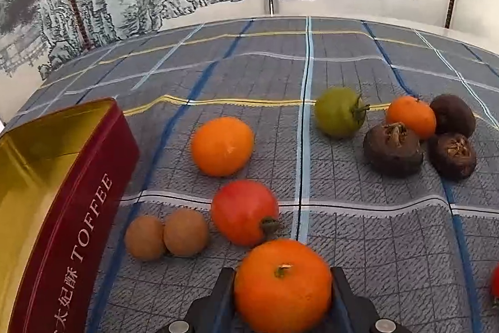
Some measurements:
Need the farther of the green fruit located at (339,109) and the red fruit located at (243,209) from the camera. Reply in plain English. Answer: Of the green fruit located at (339,109) and the red fruit located at (243,209), the camera is farther from the green fruit.
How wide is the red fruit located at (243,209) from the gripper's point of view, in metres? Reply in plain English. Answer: The breadth of the red fruit located at (243,209) is about 0.032 metres.
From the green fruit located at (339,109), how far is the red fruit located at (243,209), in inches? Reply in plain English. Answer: The red fruit located at (243,209) lies at a distance from the green fruit located at (339,109) of about 3.8 inches.
